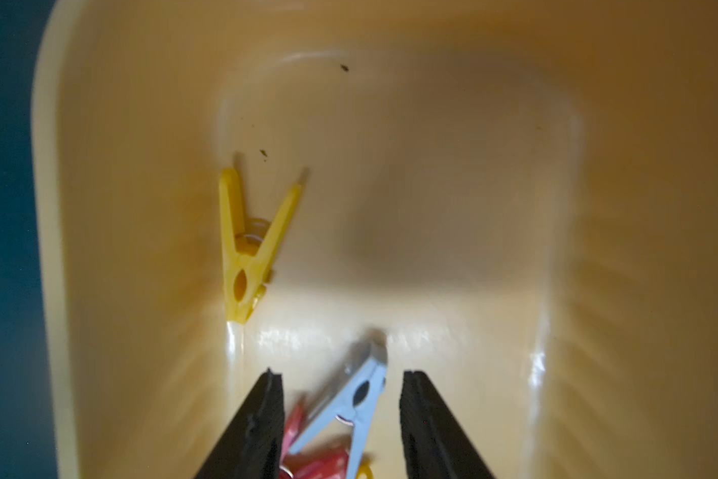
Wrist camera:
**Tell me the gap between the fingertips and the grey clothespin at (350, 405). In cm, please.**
5.8 centimeters

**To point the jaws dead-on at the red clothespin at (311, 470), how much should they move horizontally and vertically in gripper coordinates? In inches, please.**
0.5 inches left and 3.0 inches down

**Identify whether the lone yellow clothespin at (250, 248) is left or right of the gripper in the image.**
left

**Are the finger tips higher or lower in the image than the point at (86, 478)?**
higher

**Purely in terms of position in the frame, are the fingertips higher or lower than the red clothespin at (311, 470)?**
higher

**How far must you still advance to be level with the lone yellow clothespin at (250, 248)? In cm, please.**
5.8 centimeters

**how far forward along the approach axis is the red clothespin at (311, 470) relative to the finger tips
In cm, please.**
2.4 centimeters

